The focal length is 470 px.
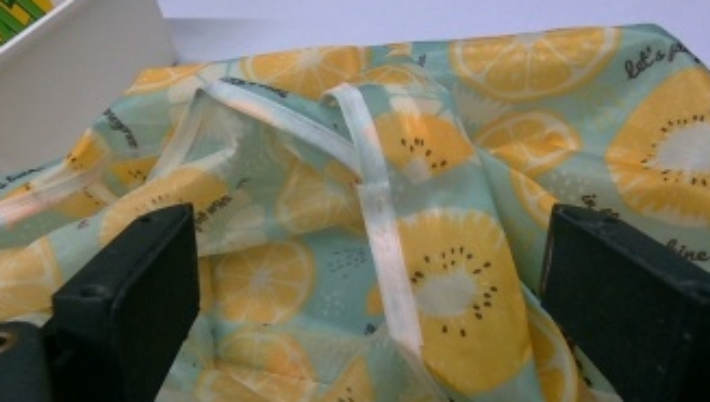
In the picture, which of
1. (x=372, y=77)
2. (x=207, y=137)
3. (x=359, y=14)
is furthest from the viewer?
(x=359, y=14)

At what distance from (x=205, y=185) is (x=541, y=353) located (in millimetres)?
119

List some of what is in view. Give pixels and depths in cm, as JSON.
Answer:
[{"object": "bag", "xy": [302, 190], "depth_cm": 18.5}]

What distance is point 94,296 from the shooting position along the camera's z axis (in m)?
0.063

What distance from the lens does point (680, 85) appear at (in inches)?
5.61

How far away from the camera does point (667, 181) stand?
13.6cm

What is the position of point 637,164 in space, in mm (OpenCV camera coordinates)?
(83, -11, 144)

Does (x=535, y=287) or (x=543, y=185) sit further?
(x=543, y=185)

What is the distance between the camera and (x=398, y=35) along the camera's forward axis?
0.316 metres

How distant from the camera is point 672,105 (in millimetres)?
143

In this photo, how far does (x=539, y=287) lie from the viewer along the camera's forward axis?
4.69 inches

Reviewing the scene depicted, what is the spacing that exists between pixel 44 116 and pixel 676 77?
0.944 ft

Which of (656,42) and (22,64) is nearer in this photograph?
(656,42)

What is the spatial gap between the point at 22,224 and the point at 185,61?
0.725ft

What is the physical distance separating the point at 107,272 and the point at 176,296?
1.8 cm

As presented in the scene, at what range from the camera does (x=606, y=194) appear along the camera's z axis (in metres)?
0.144

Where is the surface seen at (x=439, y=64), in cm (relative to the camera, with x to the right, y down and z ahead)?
(3.0, -4.9, 17.2)

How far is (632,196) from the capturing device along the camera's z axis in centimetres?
14.0
